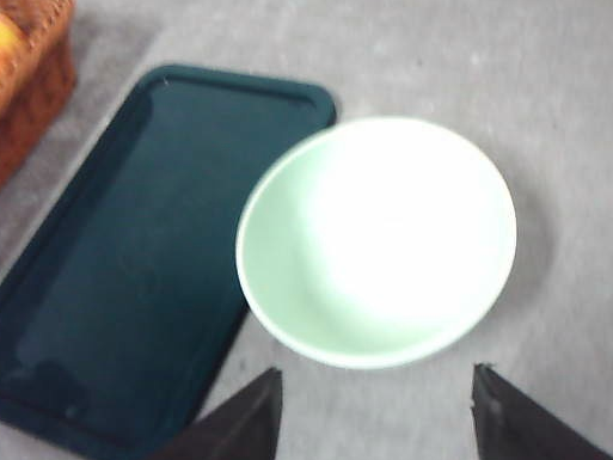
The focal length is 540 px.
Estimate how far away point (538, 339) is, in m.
0.28
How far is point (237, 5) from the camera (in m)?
0.44
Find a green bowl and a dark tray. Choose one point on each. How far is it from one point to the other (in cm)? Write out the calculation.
Green bowl: at (377, 232), depth: about 32.7 cm
Dark tray: at (110, 322), depth: about 32.1 cm
Gap across the image: about 16.6 cm
Depth gap = 32.7 - 32.1 = 0.6 cm
Total distance = sqrt(gap across the image^2 + depth gap^2) = sqrt(16.6^2 + 0.6^2) = 16.6 cm
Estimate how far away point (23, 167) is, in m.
0.40
